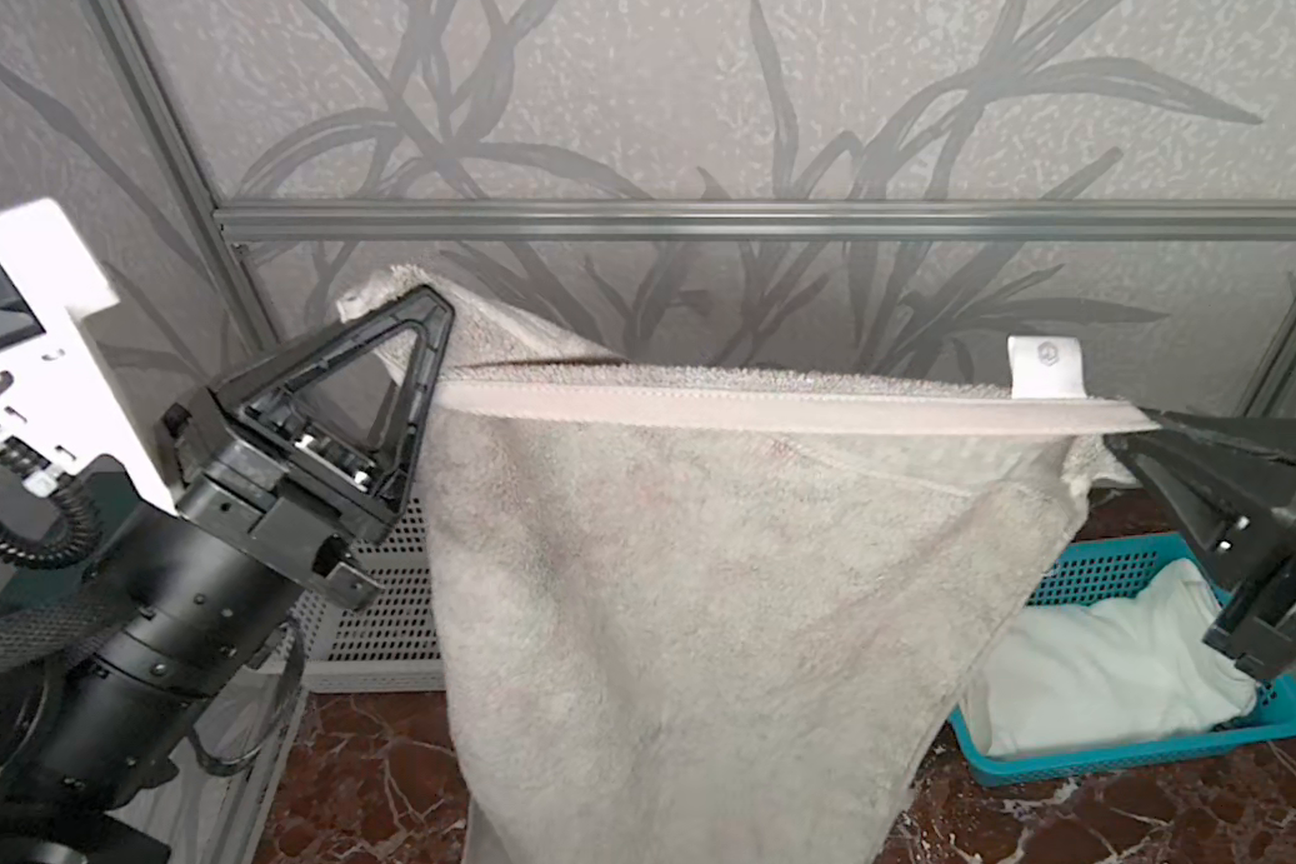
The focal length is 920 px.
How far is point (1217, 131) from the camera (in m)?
0.925
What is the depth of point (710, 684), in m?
0.571
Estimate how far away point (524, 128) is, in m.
0.917
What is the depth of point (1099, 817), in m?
0.952
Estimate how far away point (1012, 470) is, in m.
0.412
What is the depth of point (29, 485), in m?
0.273
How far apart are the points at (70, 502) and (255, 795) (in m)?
0.818
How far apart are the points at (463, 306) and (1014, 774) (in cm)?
78.3
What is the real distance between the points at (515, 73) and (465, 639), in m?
0.670
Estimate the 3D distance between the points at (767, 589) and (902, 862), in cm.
53.1
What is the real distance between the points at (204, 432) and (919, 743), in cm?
43.3
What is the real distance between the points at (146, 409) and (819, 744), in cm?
74.1
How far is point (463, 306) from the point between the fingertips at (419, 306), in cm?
1.5
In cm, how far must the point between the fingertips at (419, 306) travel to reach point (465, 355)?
2.3
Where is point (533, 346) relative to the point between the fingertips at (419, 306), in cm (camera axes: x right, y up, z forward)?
3.6, -0.9, 2.3
